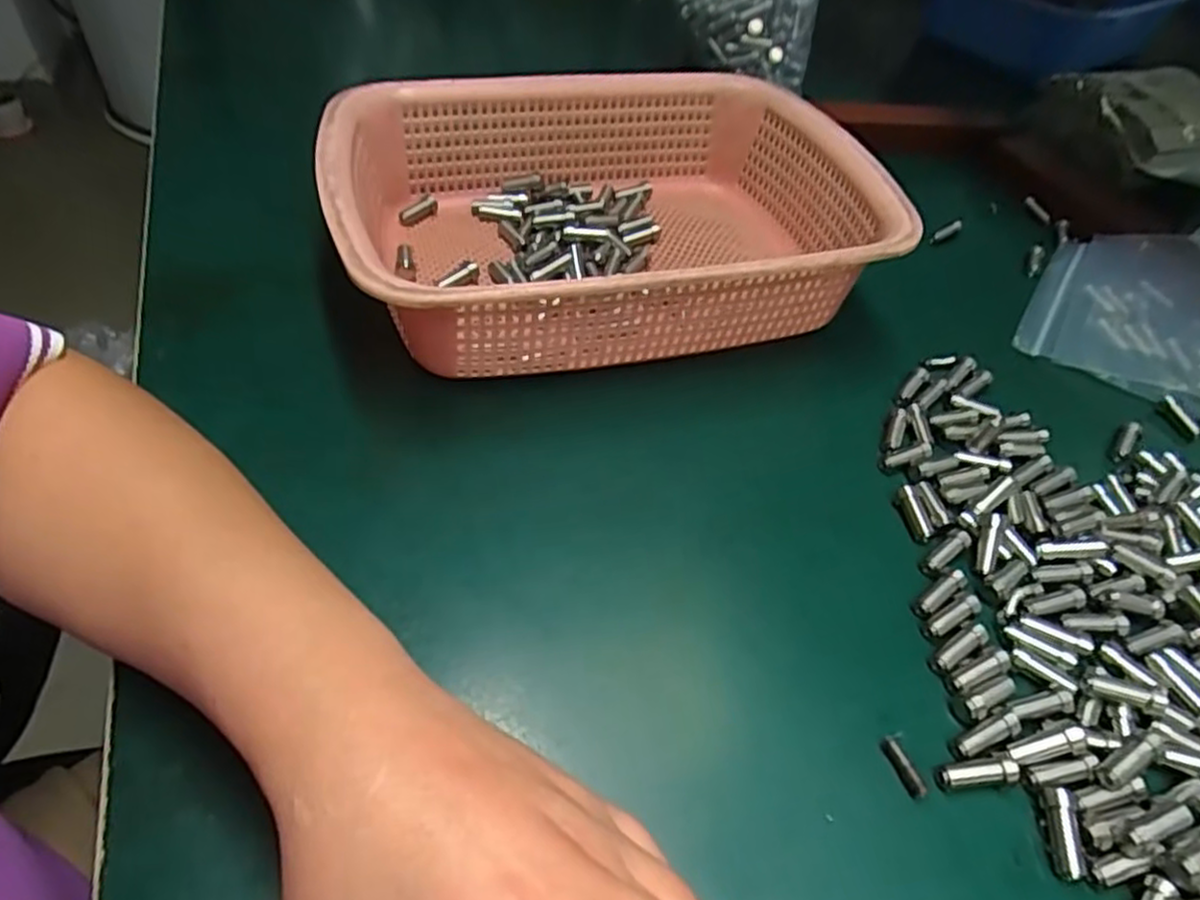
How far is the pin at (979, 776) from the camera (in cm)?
25.8
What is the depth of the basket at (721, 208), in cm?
41.5
